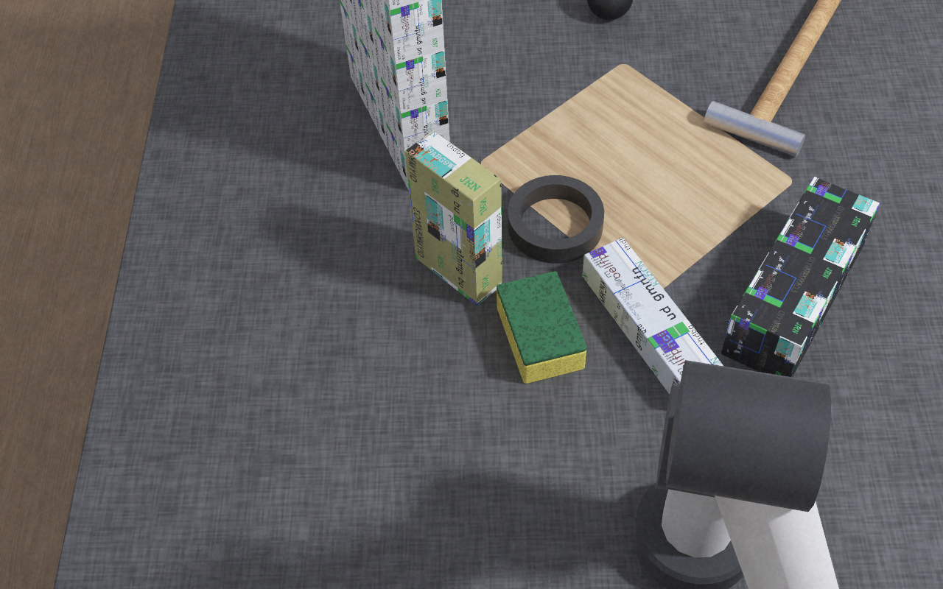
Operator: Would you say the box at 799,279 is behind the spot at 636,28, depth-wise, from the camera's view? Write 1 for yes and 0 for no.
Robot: 0
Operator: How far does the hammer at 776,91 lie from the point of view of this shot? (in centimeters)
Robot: 136.6cm
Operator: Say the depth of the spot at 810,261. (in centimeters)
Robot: 117.0cm
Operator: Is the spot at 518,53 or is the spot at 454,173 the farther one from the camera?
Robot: the spot at 518,53
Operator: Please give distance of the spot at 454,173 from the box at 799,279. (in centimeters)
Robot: 35.0cm
